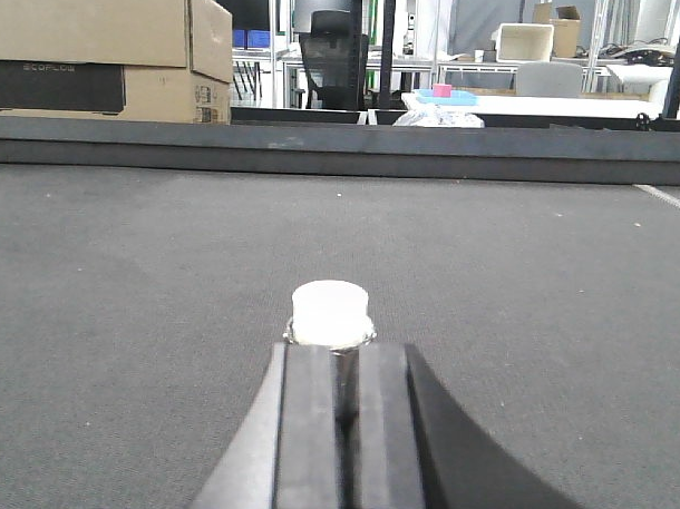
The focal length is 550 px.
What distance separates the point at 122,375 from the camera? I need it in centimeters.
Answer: Estimated at 39.6 cm.
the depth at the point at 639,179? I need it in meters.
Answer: Estimated at 0.911 m.
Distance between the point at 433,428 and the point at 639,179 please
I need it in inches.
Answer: My estimate is 38.0 in.
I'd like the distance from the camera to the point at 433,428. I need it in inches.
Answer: About 3.4 in.
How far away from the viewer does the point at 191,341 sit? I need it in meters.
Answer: 0.439 m from the camera.
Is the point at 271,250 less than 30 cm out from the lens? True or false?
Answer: false
